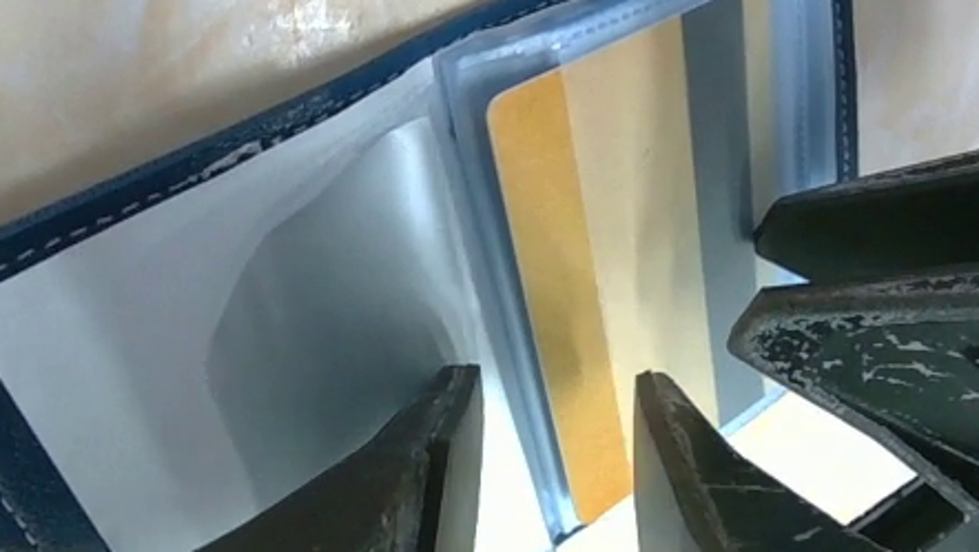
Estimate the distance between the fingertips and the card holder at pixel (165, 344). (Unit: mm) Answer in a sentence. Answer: Measured from the fingertips, the card holder at pixel (165, 344) is 57 millimetres away.
